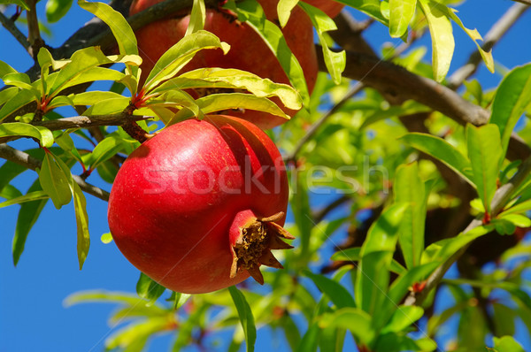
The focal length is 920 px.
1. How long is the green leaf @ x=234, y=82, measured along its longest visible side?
about 6.8 cm
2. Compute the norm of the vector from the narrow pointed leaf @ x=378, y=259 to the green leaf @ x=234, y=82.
about 12.9 cm
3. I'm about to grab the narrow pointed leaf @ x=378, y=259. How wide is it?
about 1.7 cm
